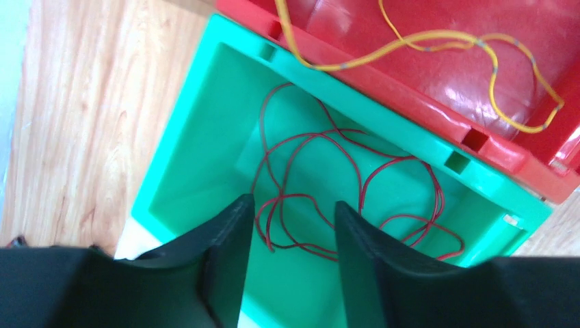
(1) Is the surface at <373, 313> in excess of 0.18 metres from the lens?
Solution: no
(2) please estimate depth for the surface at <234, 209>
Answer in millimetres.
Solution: 122
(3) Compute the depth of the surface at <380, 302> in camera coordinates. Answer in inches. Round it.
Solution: 3
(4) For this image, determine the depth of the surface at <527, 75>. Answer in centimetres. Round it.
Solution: 16
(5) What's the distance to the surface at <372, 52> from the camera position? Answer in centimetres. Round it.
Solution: 18
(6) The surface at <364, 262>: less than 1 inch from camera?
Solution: no
